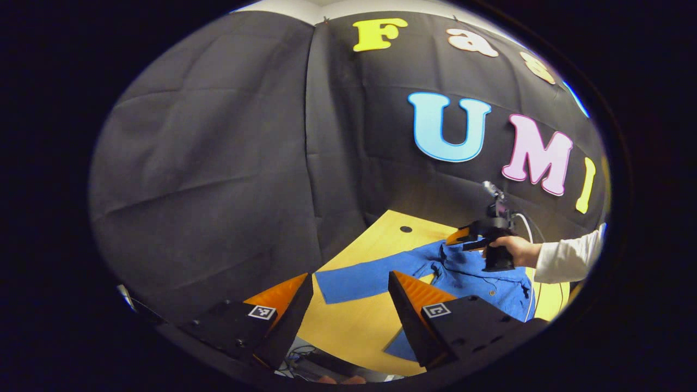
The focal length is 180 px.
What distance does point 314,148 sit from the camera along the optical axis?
28.98 inches

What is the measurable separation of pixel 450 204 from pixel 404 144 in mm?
364

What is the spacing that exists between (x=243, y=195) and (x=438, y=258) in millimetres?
723

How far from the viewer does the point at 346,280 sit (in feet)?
1.351

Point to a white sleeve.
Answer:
(567, 255)

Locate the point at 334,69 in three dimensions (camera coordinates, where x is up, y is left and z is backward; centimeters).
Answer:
(71.5, 7.2, -60.3)

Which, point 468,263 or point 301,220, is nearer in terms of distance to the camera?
point 468,263

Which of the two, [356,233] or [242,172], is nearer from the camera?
[242,172]

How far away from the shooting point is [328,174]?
0.812m

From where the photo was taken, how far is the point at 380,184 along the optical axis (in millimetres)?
820

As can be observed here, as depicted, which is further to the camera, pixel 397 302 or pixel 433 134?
pixel 433 134

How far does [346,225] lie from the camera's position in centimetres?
96.9

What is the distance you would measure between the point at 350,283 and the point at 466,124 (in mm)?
722

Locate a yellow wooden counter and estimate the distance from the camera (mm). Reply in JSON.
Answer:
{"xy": [354, 326], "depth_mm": 281}

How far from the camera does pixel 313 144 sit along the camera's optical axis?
2.381 ft

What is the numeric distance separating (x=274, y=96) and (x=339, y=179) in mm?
535

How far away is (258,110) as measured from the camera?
20.24 inches

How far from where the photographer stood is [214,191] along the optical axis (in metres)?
0.470

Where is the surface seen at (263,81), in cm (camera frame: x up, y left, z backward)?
(53.7, 33.9, -47.2)
